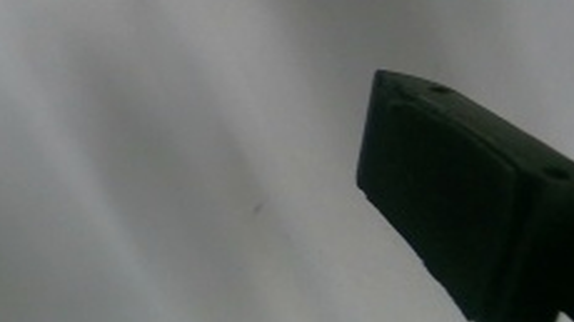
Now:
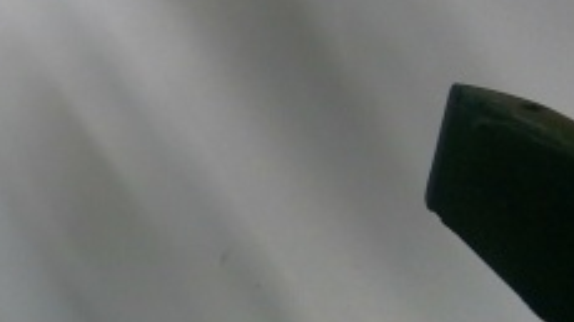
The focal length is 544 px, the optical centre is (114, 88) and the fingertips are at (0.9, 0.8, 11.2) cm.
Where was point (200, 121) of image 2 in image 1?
[252, 74]
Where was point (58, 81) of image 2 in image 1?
[110, 21]
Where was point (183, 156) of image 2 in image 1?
[229, 108]
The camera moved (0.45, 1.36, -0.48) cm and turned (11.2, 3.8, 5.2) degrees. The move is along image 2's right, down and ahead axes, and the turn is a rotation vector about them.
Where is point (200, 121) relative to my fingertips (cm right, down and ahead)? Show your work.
Match in image 1: (252, 74)
Lens distortion: small
With the camera's turn undone = (252, 74) rotated by (-11.2, -3.8, -5.2) degrees = (219, 170)
Shift in y = 170 - 121 = 49 px
Pixels from centre = 170 - 88 = 82 px
Depth = (focal length * move down - pixels from centre * move ahead) / shift = (544 * 1.36 - 82 * (-0.48)) / 49 = (739.84 - (-39.36)) / 49 = 779.2 / 49 = 15.9 cm
Right of the camera = (x - centre x) * depth / focal length = (200 - 114) * 15.9 / 544 = 2.5 cm
Down from the camera = (y - centre y) * depth / focal length = (121 - 88) * 15.9 / 544 = 1.0 cm
From the fingertips = (right, down, depth) - fingertips = (2.5, 1.0, 15.9) - (0.9, 0.8, 11.2) = (1.6, 0.2, 4.7) cm
Between the fingers? no
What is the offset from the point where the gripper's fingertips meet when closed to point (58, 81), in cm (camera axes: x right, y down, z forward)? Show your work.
Match in image 1: (110, 21)
Lens distortion: small
With the camera's turn undone = (110, 21) rotated by (-11.2, -3.8, -5.2) degrees = (73, 130)
Shift in y = 130 - 81 = 49 px
Pixels from centre = 130 - 88 = 42 px
Depth = (focal length * move down - pixels from centre * move ahead) / shift = (544 * 1.36 - 42 * (-0.48)) / 49 = (739.84 - (-20.16)) / 49 = 760 / 49 = 15.5 cm
Right of the camera = (x - centre x) * depth / focal length = (58 - 114) * 15.5 / 544 = -1.6 cm
Down from the camera = (y - centre y) * depth / focal length = (81 - 88) * 15.5 / 544 = -0.2 cm
From the fingertips = (right, down, depth) - fingertips = (-1.6, -0.2, 15.5) - (0.9, 0.8, 11.2) = (-2.5, -1.0, 4.3) cm
Between the fingers? no
